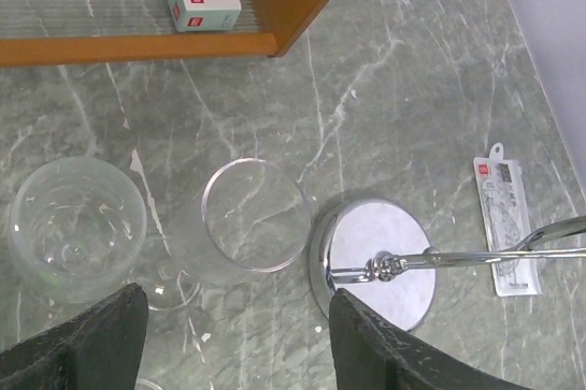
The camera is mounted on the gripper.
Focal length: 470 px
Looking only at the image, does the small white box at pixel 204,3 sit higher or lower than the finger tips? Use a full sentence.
In the image, the small white box at pixel 204,3 appears higher than the finger tips.
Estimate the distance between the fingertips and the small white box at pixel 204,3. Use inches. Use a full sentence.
The straight-line distance between the gripper tips and the small white box at pixel 204,3 is 13.6 inches.
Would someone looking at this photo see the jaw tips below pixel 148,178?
Yes.
